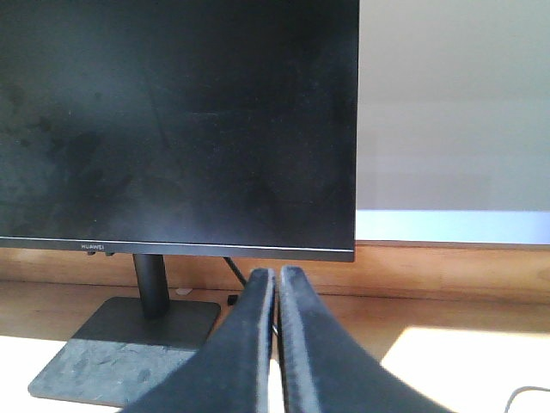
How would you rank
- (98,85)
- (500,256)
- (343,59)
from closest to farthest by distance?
1. (343,59)
2. (98,85)
3. (500,256)

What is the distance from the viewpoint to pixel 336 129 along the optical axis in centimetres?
36.6

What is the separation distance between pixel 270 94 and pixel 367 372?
1.047ft

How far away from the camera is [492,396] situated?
44.2cm

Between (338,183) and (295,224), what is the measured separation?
59 millimetres

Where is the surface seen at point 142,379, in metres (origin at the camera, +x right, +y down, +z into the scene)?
(-0.150, 0.210, 0.479)

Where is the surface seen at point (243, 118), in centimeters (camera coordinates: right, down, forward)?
(-2.9, -6.6, 37.9)

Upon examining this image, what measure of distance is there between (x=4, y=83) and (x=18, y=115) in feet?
0.104

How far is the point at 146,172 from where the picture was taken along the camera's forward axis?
41.7 centimetres

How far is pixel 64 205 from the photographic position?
0.450 metres

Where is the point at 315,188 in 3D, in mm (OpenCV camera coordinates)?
(36, -3, 389)

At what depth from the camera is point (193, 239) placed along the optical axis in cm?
43.5

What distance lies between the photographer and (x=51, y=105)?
1.356 feet

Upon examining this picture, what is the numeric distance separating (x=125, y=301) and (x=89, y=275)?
0.102m

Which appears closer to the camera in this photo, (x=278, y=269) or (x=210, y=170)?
(x=210, y=170)

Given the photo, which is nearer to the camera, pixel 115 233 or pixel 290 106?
pixel 290 106

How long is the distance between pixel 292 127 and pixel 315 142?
24 mm

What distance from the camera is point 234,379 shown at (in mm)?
67

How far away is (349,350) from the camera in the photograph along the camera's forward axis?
0.077 meters

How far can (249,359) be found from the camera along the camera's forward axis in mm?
73

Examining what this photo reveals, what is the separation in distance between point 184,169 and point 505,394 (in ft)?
1.315

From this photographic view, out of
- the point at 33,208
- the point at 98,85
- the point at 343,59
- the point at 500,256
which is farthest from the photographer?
the point at 500,256

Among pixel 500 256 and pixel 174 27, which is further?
pixel 500 256
